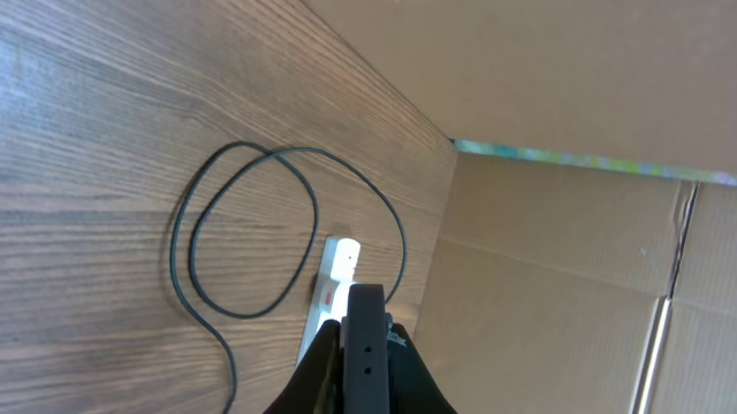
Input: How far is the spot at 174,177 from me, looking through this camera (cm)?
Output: 34.5cm
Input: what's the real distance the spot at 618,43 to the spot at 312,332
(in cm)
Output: 50.0cm
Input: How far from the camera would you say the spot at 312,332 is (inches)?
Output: 20.9in
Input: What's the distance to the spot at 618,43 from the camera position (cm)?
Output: 36.4cm
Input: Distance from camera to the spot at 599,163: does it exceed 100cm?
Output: nope
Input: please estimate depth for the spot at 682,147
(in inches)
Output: 21.8in
